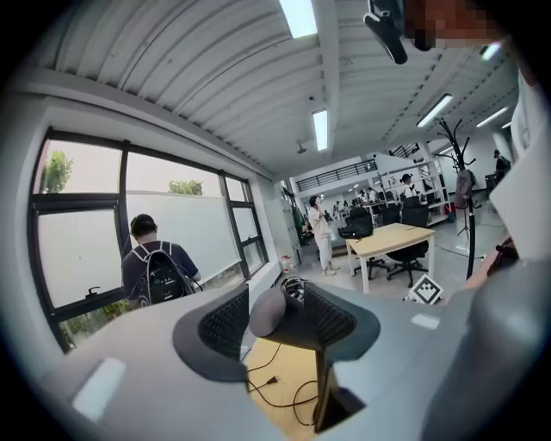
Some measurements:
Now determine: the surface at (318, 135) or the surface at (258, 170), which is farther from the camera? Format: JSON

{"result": "surface at (258, 170)"}

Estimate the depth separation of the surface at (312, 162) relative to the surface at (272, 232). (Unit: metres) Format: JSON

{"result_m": 0.62}

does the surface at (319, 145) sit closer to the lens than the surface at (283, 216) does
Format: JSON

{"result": true}

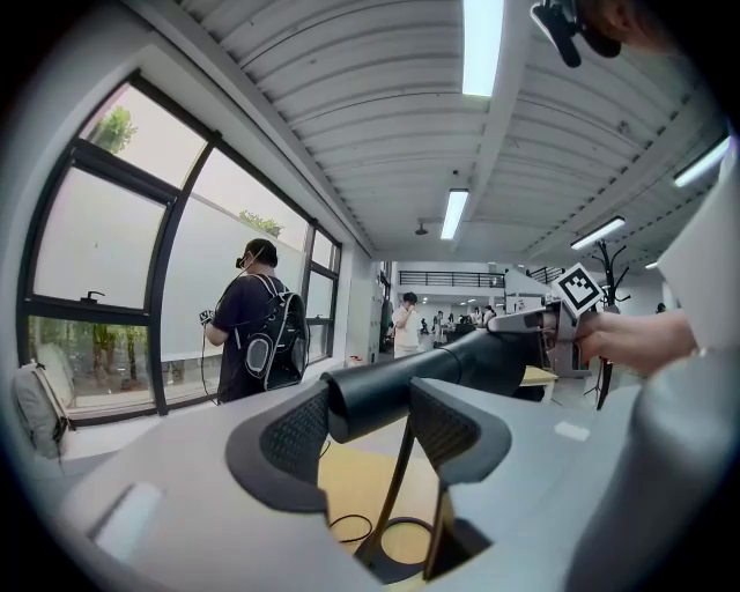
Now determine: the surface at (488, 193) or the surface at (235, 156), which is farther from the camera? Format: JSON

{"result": "surface at (488, 193)"}

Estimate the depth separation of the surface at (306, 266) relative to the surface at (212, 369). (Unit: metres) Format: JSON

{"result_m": 1.20}

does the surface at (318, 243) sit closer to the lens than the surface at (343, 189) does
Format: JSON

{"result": false}

